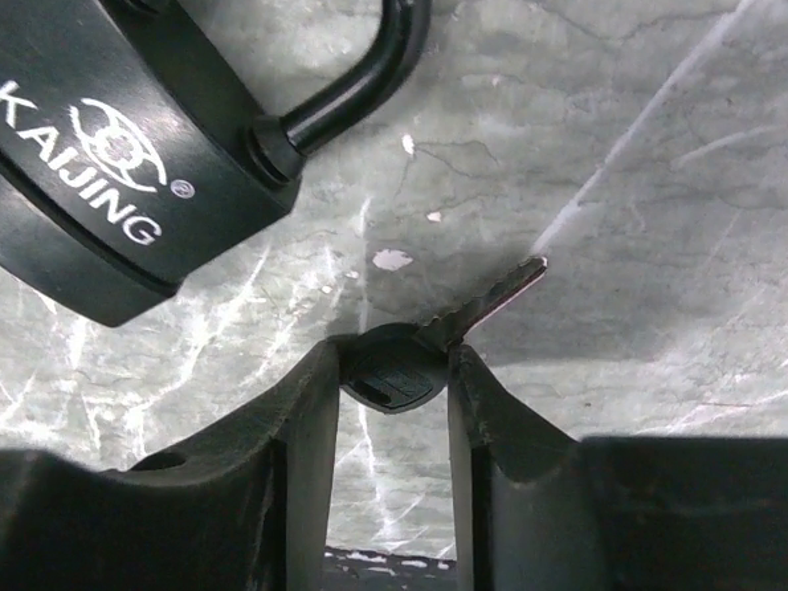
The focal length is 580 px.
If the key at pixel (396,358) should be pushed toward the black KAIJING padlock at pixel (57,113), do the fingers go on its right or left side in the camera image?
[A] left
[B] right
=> B
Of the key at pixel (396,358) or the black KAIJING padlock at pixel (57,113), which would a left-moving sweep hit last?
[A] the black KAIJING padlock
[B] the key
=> A
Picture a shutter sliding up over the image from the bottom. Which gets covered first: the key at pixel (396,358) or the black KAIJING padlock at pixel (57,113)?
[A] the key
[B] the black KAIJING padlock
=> A
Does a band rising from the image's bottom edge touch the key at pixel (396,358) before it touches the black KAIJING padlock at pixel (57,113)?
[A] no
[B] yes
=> B
